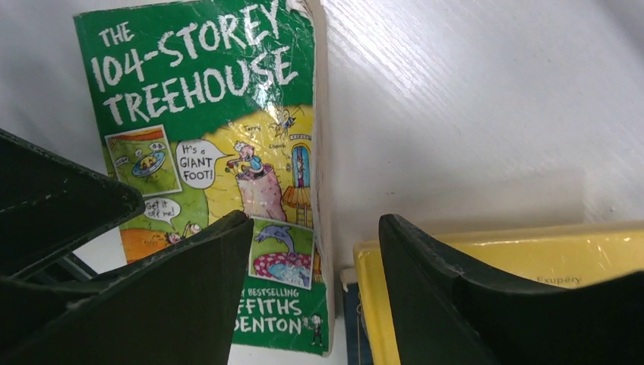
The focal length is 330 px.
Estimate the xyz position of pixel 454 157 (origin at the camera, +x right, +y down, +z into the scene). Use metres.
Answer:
(0.076, -0.013, 0.185)

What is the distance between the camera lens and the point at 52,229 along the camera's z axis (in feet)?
0.429

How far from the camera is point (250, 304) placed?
19.6 cm

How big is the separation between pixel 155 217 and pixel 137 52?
91mm

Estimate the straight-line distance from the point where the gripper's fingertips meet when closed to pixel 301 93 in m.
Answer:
0.061

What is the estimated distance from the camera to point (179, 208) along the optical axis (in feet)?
0.620

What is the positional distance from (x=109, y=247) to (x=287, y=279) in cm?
13.8

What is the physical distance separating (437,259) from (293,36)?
0.114 m

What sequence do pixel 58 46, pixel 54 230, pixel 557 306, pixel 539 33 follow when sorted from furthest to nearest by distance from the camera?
pixel 58 46, pixel 539 33, pixel 54 230, pixel 557 306

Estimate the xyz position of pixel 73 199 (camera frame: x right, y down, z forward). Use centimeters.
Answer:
(-10.5, 0.8, 13.8)

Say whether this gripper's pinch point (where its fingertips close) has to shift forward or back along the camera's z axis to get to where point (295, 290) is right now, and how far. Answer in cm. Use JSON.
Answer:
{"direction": "forward", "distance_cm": 4.0}

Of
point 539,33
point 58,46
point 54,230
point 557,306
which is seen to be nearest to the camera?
point 557,306

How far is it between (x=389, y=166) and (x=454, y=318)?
12.6 centimetres

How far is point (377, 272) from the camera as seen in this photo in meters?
0.178

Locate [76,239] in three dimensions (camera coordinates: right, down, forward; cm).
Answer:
(-10.3, 2.5, 13.7)

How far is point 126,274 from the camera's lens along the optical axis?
7.6cm

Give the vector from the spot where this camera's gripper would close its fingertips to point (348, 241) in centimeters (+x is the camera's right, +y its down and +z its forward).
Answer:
(2.1, 2.0, 5.7)

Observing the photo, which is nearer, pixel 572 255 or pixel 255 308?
pixel 572 255

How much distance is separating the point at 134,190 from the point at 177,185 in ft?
0.083

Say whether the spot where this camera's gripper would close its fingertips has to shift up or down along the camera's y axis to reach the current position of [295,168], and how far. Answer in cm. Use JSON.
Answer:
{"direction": "up", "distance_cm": 2.5}

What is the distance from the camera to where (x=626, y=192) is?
178mm

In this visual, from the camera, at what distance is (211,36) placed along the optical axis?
0.516ft

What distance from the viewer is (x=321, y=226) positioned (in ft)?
0.581

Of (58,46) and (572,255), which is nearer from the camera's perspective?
(572,255)

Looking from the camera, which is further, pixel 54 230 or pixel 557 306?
pixel 54 230

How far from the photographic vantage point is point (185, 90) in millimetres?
169
